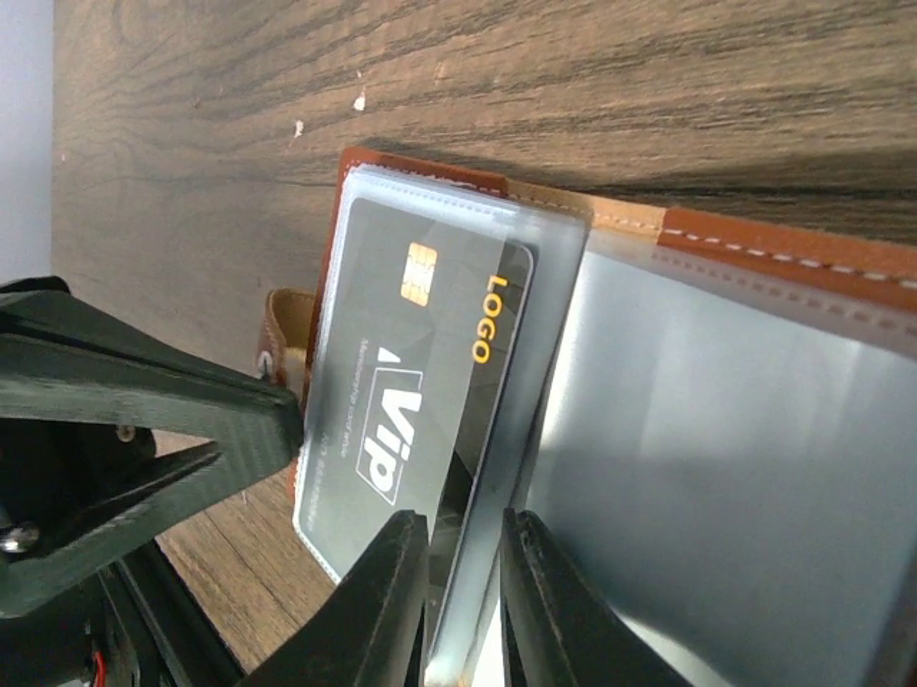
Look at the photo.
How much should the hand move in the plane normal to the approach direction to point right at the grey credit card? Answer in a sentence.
Translate 0.3 inches left and 1.2 inches up.
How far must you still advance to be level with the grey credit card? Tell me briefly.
1.0 inches ahead.
